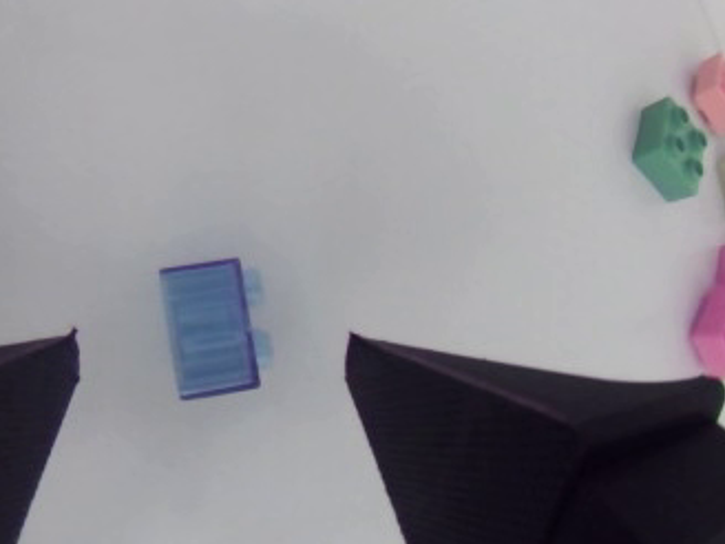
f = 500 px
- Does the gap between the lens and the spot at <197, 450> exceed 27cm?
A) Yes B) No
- B
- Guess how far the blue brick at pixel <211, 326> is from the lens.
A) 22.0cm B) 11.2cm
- B
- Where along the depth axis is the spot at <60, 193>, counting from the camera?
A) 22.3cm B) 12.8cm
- B
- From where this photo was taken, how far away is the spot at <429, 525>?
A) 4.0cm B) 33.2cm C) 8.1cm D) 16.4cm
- C
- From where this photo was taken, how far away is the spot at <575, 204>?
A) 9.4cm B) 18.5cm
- B
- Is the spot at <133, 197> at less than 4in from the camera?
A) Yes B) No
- B
